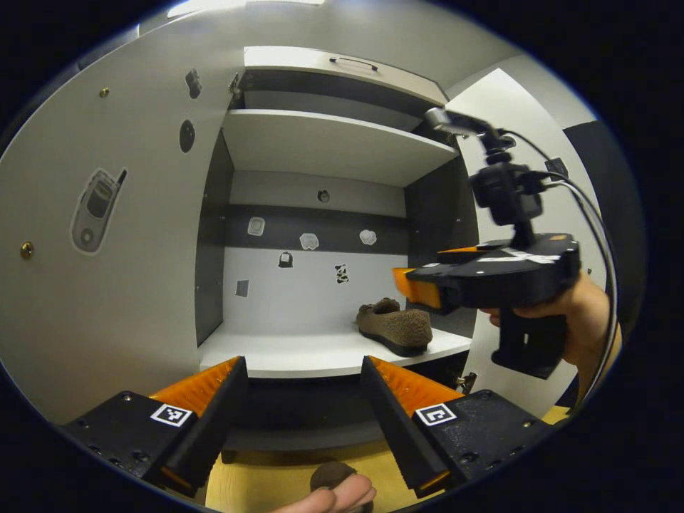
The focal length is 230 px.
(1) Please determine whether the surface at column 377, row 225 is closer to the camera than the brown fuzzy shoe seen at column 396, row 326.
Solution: No.
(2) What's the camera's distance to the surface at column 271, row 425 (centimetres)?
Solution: Approx. 33.0 centimetres.
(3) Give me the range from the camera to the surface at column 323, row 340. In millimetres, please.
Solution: Approx. 435 millimetres.
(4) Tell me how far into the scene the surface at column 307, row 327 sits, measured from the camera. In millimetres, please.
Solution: Approx. 546 millimetres.
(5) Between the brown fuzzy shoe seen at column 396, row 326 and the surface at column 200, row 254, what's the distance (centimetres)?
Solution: Approx. 34.5 centimetres.
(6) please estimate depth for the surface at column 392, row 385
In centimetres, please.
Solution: Approx. 10.9 centimetres.
